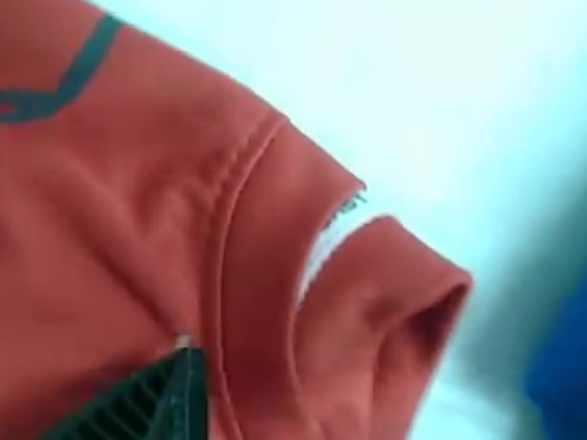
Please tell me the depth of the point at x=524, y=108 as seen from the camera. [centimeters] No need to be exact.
16 cm

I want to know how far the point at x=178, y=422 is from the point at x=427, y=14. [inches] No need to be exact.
4 in

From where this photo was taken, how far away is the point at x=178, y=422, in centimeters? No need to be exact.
12 cm

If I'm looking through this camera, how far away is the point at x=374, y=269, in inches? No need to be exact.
5 in

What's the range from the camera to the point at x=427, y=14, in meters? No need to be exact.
0.15 m

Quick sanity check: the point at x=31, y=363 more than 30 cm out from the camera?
no

